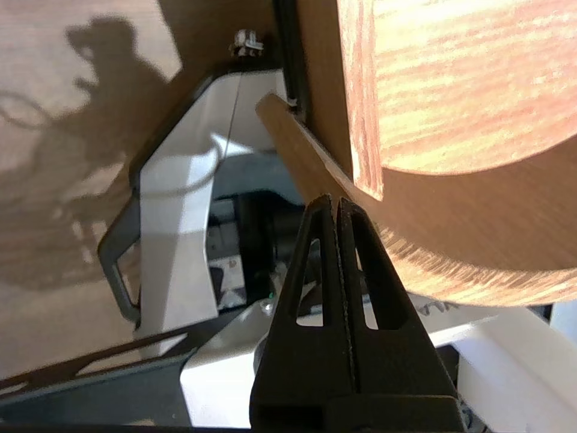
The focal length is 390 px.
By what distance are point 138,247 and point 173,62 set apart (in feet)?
1.031

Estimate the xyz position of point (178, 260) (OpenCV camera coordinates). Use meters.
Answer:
(-0.153, 0.061, 0.553)

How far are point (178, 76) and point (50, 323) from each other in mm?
606

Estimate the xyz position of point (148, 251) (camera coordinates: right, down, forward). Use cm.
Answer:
(-19.2, 4.7, 54.7)

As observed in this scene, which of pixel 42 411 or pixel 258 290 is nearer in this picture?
pixel 42 411

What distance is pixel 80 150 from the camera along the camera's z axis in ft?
2.280

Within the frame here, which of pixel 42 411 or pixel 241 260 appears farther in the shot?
pixel 241 260

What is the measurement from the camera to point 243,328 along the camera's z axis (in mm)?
313

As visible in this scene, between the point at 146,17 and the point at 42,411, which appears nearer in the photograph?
the point at 42,411

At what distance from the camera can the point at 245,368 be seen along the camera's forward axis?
11.46 inches

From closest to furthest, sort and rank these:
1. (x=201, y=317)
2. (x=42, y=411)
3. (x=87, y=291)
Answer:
1. (x=42, y=411)
2. (x=201, y=317)
3. (x=87, y=291)

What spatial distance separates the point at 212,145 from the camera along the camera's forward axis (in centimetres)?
47.4

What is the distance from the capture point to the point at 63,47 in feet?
2.010

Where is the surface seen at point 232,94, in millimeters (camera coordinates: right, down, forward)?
(-62, -138, 446)

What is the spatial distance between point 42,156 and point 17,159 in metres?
0.039

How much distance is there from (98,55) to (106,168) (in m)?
0.194

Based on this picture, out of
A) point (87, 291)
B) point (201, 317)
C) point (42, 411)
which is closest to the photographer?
point (42, 411)

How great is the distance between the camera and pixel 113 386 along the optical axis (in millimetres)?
276

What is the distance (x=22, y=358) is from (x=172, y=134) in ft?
2.475

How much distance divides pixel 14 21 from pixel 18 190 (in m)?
0.279

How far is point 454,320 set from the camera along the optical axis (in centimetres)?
29.4

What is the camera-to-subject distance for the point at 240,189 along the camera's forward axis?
0.512 m

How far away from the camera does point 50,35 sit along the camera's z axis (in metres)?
0.601
